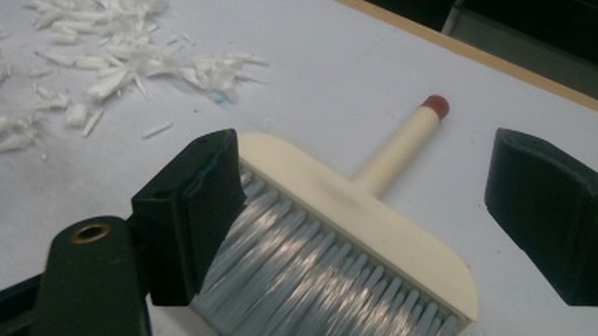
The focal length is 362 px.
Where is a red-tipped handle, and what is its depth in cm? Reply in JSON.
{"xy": [408, 136], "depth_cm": 27.0}
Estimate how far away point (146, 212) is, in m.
0.065
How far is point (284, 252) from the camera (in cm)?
17.5
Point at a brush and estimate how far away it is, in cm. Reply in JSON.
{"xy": [350, 224], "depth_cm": 18.5}
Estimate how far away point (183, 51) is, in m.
0.308
